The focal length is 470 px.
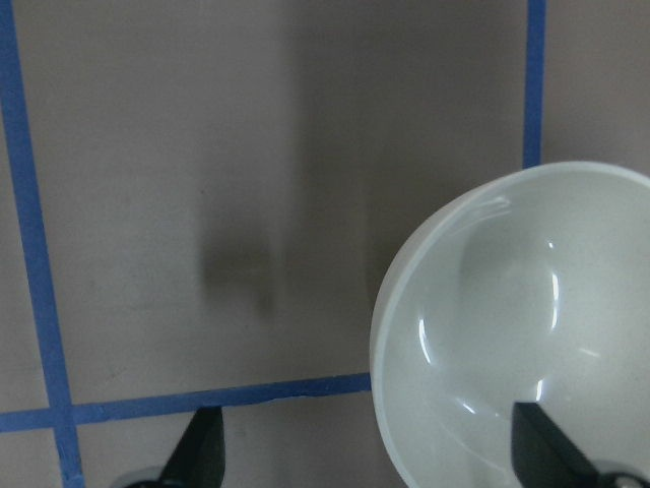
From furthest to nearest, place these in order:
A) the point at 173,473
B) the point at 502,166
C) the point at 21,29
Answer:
the point at 502,166 → the point at 21,29 → the point at 173,473

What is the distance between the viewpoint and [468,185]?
0.776 ft

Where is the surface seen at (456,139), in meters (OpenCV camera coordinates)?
(0.063, -0.052, 0.231)

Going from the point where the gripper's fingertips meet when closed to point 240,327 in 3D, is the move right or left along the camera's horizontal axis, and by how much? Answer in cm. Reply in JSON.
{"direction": "left", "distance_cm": 5.5}

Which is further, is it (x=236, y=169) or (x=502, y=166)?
(x=502, y=166)

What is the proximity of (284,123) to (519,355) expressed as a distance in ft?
0.567

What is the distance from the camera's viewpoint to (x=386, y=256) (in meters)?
0.234

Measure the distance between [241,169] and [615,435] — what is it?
0.707 ft

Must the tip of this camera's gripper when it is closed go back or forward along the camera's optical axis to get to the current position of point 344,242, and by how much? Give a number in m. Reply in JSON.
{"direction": "forward", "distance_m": 0.070}

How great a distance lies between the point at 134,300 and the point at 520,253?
19.1cm

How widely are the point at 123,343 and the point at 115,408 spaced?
3.3 cm

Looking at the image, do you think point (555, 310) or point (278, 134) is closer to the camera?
point (278, 134)

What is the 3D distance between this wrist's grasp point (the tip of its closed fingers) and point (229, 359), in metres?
0.092

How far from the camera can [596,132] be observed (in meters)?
0.243

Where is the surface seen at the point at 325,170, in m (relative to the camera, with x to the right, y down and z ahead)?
(-0.001, -0.036, 0.223)

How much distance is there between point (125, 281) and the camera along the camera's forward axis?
0.712ft

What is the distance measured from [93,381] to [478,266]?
7.74 inches

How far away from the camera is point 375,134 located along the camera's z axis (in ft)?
0.736

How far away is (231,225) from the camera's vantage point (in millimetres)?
220

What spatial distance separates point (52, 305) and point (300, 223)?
0.118m

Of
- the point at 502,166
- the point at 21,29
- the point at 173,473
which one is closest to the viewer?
the point at 173,473

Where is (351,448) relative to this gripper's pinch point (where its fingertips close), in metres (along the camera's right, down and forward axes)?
(0.000, 0.050, 0.089)

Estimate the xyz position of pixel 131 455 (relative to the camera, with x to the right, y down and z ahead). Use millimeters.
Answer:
(-96, 103, 230)

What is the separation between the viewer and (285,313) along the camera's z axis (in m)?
0.231

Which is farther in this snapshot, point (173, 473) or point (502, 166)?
point (502, 166)

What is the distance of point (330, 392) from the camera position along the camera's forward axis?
24.1 cm

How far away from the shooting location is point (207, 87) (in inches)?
8.25
